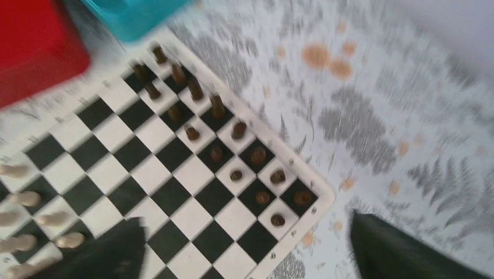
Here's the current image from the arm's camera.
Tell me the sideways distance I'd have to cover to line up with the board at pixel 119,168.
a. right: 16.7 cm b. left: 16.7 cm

b. left: 16.7 cm

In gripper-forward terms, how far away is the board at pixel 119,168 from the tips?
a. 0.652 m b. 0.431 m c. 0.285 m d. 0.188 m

d. 0.188 m

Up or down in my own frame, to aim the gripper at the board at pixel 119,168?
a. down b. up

a. down

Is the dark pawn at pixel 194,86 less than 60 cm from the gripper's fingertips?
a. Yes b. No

a. Yes

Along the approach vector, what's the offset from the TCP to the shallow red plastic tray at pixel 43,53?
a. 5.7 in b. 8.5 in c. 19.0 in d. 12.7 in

b. 8.5 in

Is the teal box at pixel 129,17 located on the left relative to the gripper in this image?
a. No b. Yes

b. Yes

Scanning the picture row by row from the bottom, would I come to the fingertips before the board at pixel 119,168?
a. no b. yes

b. yes

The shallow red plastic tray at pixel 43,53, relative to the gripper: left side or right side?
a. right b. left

b. left

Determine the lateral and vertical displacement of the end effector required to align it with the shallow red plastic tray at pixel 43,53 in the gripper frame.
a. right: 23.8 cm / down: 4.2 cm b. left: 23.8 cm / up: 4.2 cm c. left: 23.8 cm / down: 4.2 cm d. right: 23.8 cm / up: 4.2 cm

b. left: 23.8 cm / up: 4.2 cm

